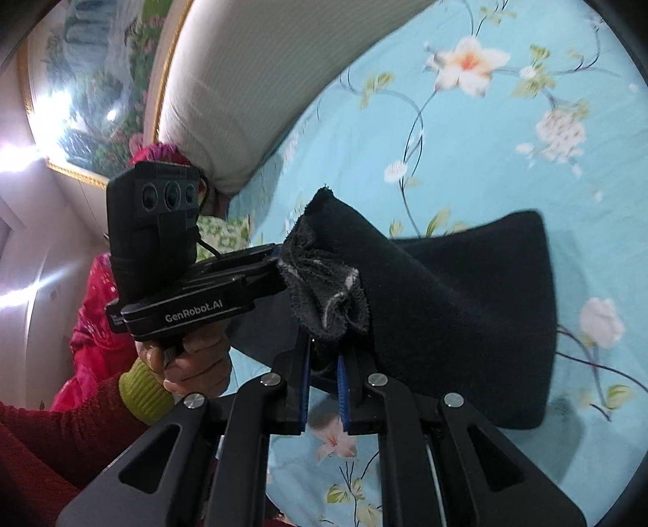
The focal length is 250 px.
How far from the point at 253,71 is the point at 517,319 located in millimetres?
523

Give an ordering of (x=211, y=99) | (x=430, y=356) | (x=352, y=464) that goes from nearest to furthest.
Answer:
1. (x=430, y=356)
2. (x=352, y=464)
3. (x=211, y=99)

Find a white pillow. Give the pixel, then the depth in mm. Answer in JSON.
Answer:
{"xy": [243, 81], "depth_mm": 368}

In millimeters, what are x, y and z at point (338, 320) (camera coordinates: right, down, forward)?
(7, 22, 104)

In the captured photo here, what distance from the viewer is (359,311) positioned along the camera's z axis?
0.111 m

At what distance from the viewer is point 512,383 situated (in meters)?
0.088

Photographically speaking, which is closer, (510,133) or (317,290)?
(317,290)

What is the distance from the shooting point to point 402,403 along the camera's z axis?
6.4 centimetres

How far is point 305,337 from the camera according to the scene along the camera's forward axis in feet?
0.347

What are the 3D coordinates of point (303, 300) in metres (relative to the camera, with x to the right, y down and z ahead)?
(-0.008, 0.013, 0.106)

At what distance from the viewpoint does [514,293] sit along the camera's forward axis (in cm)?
10.3

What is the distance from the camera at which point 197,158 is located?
59.0 cm

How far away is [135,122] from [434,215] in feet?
3.685

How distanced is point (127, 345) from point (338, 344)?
0.635 m

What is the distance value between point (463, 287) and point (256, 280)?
0.374 feet

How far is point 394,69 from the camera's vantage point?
241mm

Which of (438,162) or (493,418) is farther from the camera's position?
(438,162)

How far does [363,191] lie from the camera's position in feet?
0.879
